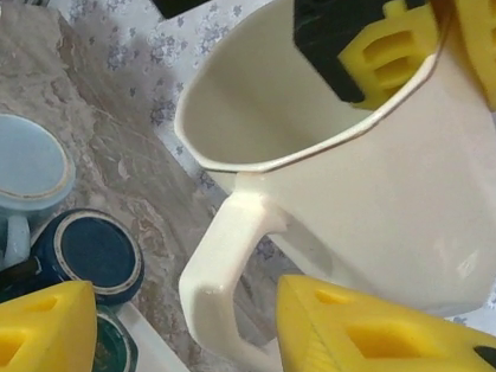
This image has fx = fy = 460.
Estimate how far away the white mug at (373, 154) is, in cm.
12.1
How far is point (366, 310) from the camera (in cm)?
7.3
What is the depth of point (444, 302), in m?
0.14
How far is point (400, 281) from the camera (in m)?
0.13
